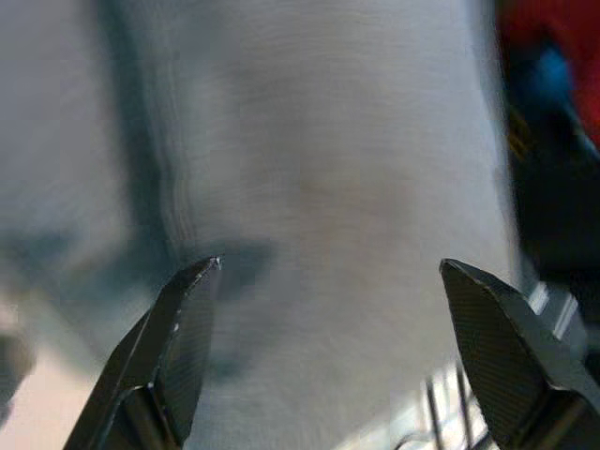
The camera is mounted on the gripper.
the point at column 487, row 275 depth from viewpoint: 9.7 centimetres.
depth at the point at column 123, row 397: 6.4 centimetres.
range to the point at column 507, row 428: 7.7 centimetres.
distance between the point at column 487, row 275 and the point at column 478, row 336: 1.6 centimetres.
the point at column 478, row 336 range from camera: 9.0 centimetres.
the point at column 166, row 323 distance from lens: 7.7 centimetres.
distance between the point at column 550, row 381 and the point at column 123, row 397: 7.3 centimetres.
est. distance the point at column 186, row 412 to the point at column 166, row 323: 2.0 centimetres.
